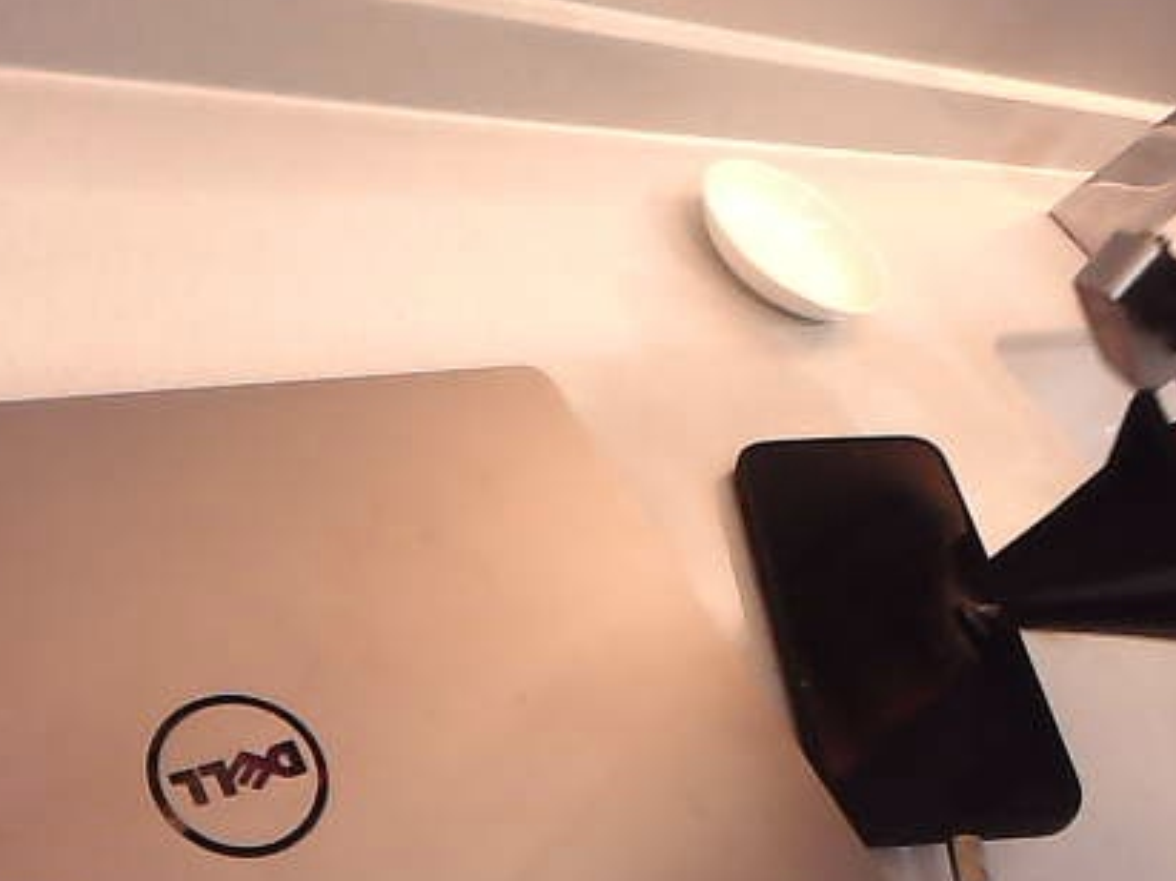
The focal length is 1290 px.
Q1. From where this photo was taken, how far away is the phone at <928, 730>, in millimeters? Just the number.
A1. 430

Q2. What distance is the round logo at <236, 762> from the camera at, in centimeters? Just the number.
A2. 29.1

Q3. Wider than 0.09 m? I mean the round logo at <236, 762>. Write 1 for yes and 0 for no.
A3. 0

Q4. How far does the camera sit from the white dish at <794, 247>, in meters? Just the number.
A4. 0.624

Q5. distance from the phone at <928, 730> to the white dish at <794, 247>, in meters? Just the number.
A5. 0.278

